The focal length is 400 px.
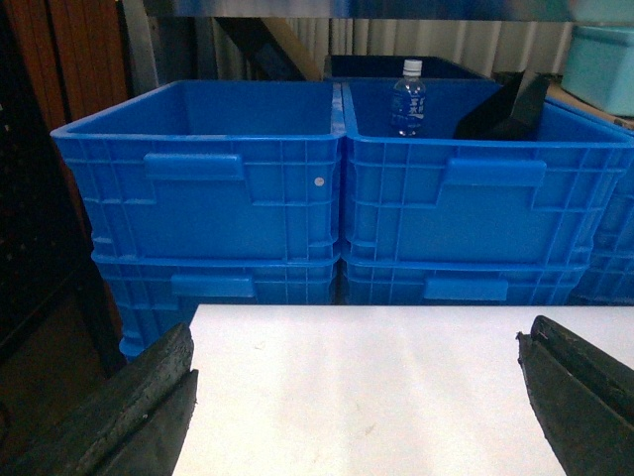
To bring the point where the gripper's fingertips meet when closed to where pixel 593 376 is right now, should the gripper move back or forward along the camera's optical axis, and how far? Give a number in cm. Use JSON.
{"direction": "back", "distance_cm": 2.0}

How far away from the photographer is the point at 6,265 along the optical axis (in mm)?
713

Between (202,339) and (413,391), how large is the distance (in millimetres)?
236

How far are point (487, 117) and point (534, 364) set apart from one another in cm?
67.9

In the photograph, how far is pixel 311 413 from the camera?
0.37 meters

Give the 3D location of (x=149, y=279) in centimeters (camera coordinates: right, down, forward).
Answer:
(-22.3, 3.9, 50.4)

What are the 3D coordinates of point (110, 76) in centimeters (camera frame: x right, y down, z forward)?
(-41.1, -32.8, 75.7)

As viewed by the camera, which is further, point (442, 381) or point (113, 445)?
point (442, 381)

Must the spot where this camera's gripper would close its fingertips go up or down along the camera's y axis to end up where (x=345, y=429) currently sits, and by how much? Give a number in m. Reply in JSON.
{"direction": "down", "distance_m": 0.139}

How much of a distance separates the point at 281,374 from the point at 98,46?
714 mm

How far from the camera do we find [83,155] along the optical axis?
422 mm

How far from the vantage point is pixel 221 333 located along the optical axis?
46.0 centimetres

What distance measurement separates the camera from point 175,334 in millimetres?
90

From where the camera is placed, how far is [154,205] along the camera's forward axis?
453 millimetres

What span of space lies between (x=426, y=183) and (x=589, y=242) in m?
0.22

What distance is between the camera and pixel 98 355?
1036 mm

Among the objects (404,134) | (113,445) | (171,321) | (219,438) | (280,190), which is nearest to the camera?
(113,445)

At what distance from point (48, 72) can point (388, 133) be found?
0.67 meters

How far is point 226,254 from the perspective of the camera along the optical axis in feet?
1.60

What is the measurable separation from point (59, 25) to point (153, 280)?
57.9 cm

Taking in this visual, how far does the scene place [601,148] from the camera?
414 mm

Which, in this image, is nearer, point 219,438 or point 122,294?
point 219,438

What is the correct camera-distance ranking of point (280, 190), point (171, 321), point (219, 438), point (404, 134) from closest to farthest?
point (219, 438), point (280, 190), point (171, 321), point (404, 134)

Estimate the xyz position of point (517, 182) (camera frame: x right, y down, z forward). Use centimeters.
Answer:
(20.4, -7.0, 42.3)

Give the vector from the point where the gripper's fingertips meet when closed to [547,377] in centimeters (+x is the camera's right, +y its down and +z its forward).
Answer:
(4.1, 0.7, -1.0)

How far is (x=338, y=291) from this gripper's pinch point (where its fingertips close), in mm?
458

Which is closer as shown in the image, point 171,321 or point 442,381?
point 442,381
